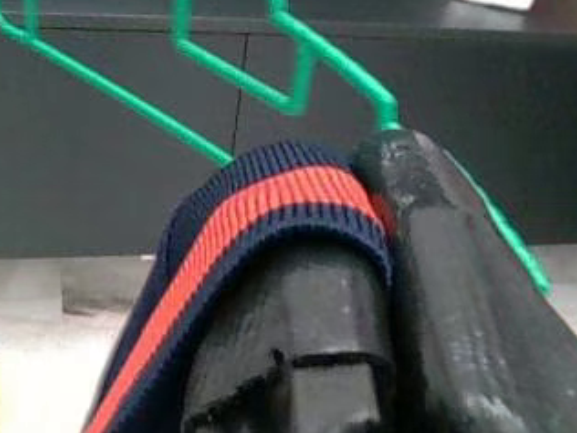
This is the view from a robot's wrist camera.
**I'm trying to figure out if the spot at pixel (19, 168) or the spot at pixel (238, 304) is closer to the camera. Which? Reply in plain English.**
The spot at pixel (238, 304).

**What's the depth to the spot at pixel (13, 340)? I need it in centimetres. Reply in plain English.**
Roughly 110.0 cm from the viewpoint.

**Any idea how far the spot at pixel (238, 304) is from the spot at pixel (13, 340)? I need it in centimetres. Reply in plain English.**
Best guess: 112.8 cm.

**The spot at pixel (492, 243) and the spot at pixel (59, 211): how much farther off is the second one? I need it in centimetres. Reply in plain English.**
The gap is 80.6 cm.

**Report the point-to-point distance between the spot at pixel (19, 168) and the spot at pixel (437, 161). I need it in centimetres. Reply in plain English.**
That's roughly 81.2 cm.

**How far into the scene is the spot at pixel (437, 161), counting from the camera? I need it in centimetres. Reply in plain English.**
I'd say 8.6 cm.

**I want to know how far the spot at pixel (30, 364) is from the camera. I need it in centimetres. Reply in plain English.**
107.0 cm, roughly.

